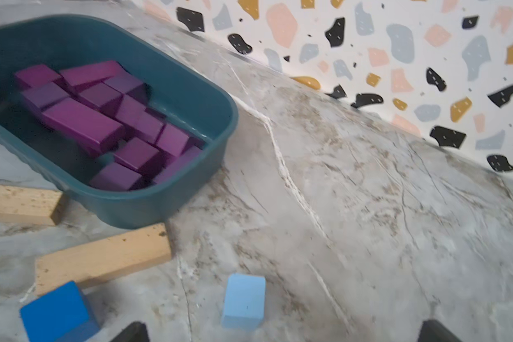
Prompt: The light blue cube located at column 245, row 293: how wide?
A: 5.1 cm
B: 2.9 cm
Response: B

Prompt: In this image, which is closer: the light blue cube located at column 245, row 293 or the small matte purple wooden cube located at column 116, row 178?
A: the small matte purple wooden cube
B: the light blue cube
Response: B

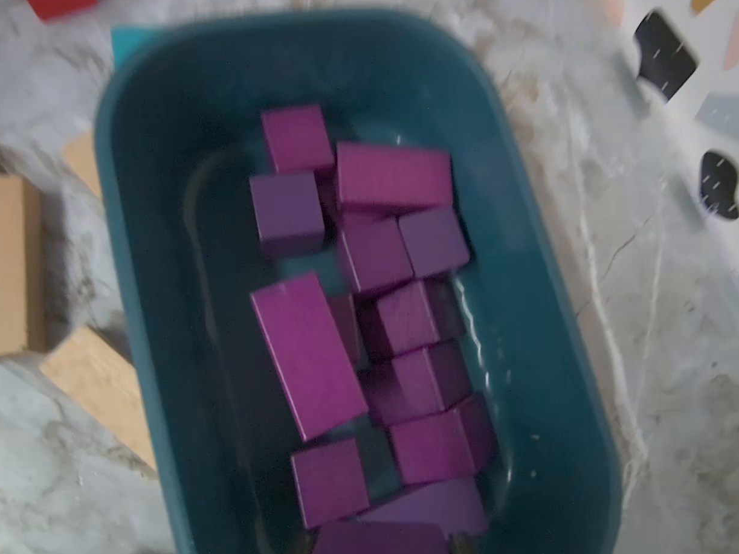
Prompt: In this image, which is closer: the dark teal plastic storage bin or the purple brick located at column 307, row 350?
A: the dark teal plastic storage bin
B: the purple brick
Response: B

